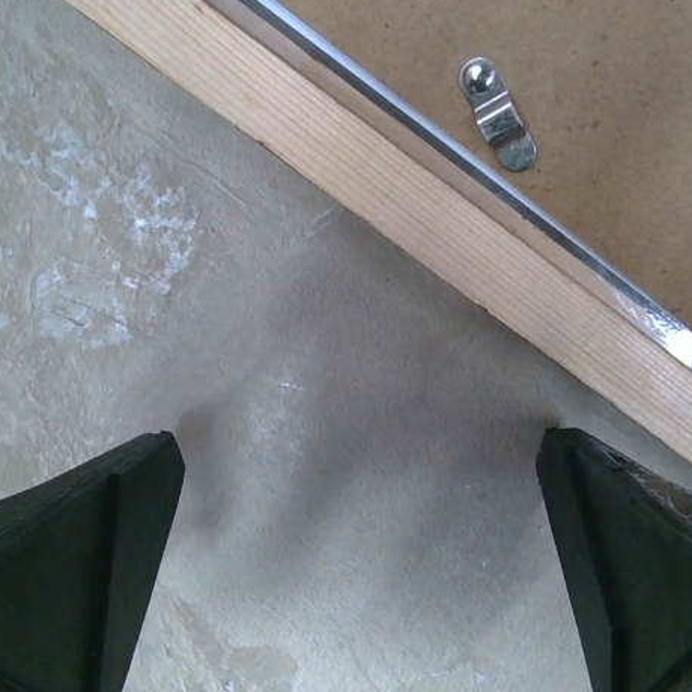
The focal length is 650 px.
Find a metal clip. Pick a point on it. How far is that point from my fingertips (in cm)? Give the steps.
Where the fingertips would meet: pixel (362, 446), depth ≈ 14.8 cm
Metal clip: pixel (500, 121), depth ≈ 13.1 cm
Forward = object depth − fingertip depth = 13.1 − 14.8 = -1.7 cm
Right of the fingertips ≈ 2.9 cm
Down from the fingertips ≈ -6.9 cm
Total distance = √(forward² + right² + down²) = √((-1.7)² + 2.9² + (-6.9)²) = 7.7 cm
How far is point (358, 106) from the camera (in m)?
0.123
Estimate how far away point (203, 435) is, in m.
0.155
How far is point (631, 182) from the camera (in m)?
0.133
